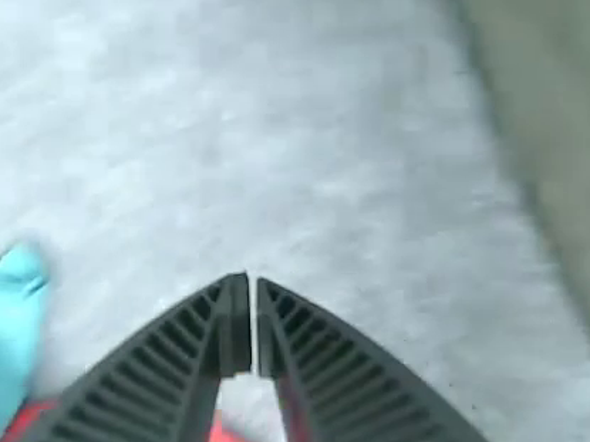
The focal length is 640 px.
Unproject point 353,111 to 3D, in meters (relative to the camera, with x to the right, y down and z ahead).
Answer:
(0.021, -0.040, 0.230)

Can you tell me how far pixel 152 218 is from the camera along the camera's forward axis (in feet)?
0.800

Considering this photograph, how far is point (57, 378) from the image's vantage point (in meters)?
0.259

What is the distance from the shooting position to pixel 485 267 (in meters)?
0.239

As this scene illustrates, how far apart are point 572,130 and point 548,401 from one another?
0.102m

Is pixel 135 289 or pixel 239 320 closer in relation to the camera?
pixel 239 320

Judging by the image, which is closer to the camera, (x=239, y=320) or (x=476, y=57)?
(x=239, y=320)

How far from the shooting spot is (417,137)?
0.231 metres

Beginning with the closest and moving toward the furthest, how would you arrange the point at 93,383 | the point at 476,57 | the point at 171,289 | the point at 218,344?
the point at 93,383, the point at 218,344, the point at 476,57, the point at 171,289

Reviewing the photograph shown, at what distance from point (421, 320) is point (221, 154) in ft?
0.321

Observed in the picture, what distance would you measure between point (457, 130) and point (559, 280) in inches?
2.65

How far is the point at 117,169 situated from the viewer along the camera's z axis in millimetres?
241

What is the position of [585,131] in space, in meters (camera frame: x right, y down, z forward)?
(0.102, -0.032, 0.227)

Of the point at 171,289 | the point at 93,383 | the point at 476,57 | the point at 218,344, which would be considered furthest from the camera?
the point at 171,289

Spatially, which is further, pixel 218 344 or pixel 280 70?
pixel 280 70

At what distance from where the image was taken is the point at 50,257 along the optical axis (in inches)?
9.82

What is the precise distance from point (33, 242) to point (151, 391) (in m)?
0.170

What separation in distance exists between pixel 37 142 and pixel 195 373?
0.557ft

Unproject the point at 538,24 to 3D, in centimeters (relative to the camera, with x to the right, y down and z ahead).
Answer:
(8.4, -6.8, 22.0)

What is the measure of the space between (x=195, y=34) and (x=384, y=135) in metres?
0.077

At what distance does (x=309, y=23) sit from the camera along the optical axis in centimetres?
22.4

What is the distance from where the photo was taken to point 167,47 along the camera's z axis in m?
0.229

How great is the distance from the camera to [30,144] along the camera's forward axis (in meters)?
0.241
